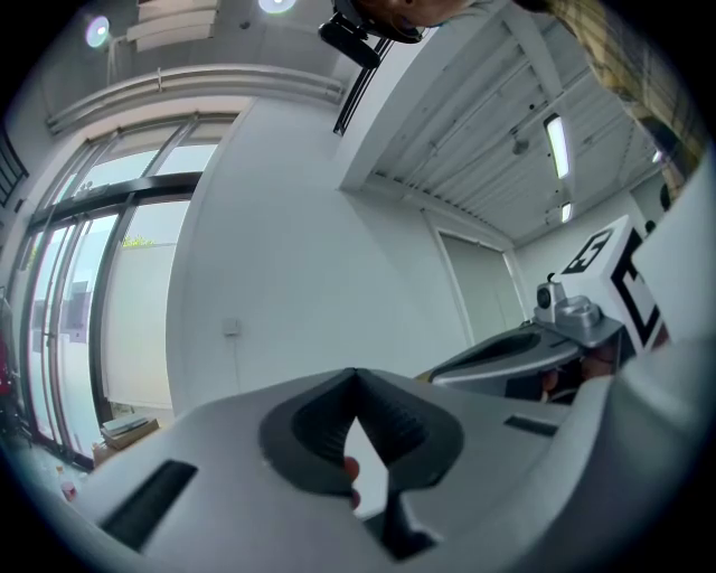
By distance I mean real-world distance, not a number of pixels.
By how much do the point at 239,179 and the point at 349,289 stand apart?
1.264 meters

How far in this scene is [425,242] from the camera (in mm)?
1889

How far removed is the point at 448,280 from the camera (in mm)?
1833

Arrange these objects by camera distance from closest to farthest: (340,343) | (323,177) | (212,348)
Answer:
(212,348) → (340,343) → (323,177)

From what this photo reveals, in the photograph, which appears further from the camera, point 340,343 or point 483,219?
point 483,219

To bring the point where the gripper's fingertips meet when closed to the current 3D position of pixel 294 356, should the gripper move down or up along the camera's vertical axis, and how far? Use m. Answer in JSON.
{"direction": "down", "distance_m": 0.339}

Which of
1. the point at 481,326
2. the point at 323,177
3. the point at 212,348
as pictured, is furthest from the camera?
the point at 481,326

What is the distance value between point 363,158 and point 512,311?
4744 millimetres

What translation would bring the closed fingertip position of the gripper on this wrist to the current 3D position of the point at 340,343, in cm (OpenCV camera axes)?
(-11.1, 30.3, 89.5)

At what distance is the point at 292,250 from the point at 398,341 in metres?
1.004

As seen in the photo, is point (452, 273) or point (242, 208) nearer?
point (242, 208)

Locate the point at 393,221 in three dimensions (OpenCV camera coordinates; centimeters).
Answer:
(38.7, -69.7, 174.0)

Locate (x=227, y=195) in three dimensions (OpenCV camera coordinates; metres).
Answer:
(-0.963, -0.670, 0.984)

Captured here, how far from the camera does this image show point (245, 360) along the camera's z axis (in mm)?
734

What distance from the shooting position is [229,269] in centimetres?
85.1

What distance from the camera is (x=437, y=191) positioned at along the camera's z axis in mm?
2221

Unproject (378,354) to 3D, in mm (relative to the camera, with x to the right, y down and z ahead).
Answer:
(144, 469, 1093)

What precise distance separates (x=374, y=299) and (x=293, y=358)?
68.3cm

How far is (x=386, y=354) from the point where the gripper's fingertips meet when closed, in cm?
111.4

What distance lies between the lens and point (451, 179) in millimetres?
1989

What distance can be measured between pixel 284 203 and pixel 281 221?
193 mm

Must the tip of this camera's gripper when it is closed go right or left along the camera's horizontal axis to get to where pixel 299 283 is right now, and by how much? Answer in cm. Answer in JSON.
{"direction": "left", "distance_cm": 37.2}

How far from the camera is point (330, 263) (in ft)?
3.880

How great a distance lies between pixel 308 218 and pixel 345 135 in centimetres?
99.8

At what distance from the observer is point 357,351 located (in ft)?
3.386

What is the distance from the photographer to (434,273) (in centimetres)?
174.3
